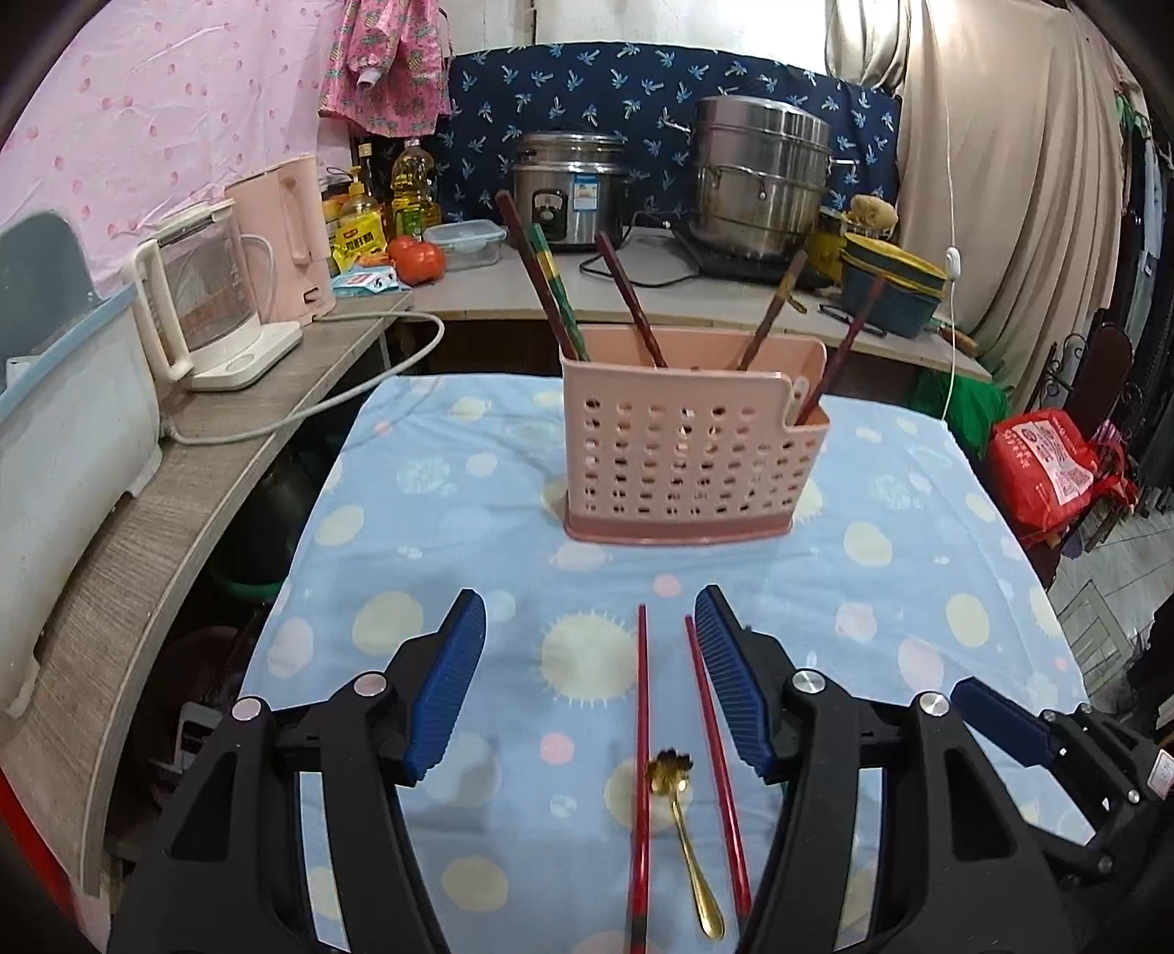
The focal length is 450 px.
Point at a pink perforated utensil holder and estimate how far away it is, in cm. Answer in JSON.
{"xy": [687, 452], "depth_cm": 28.5}
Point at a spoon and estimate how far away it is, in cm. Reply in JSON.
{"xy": [670, 766], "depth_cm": 20.7}
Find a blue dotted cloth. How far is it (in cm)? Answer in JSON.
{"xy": [899, 584], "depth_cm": 30.0}
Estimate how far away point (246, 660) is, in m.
0.397
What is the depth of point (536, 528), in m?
0.350
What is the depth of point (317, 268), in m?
0.511
